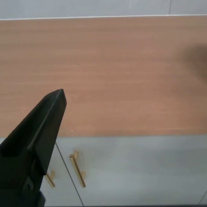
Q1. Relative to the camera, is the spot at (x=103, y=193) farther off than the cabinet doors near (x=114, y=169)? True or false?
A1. True

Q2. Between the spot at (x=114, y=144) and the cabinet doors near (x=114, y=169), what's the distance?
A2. 0.122 m

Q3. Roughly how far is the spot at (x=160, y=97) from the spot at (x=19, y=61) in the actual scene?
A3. 0.406 m

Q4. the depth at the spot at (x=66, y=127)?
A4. 0.389 m

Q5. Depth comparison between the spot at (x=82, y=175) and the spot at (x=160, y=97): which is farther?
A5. The spot at (x=82, y=175)

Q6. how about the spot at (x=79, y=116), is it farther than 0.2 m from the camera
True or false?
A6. True

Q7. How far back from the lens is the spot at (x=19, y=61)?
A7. 0.582 m

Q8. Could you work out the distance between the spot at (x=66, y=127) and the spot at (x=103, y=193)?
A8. 0.347 m

